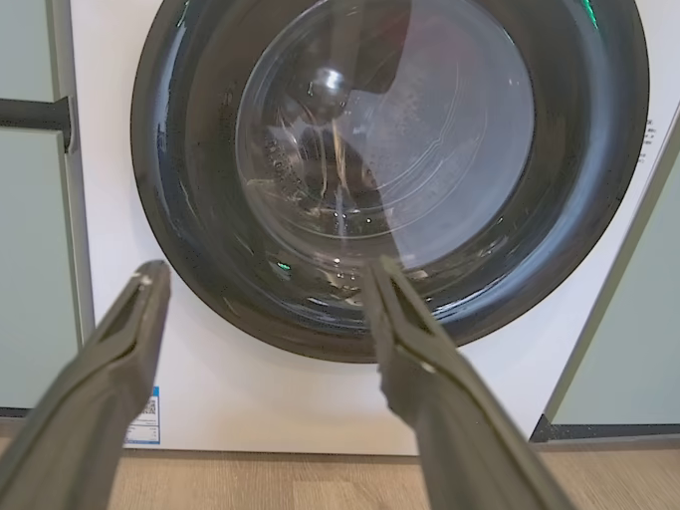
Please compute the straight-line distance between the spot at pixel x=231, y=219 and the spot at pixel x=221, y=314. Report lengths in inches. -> Approximately 4.2 inches.
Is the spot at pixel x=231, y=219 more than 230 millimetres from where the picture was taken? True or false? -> True.
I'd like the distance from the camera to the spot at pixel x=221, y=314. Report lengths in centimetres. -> Approximately 52.0 centimetres.
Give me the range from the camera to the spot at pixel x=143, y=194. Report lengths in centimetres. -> Approximately 44.1 centimetres.
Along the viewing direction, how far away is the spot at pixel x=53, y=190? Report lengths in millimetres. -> Approximately 463 millimetres.
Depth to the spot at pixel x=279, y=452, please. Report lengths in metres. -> Approximately 0.725 metres.
